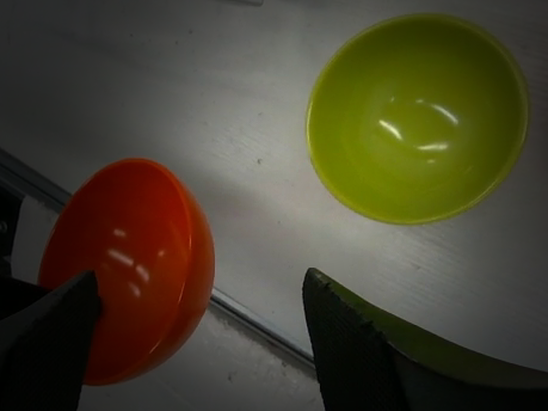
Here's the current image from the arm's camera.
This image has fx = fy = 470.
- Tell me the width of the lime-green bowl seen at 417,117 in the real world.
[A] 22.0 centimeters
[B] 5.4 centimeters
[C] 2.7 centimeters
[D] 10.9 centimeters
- D
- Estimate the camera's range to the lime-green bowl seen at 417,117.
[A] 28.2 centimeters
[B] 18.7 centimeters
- A
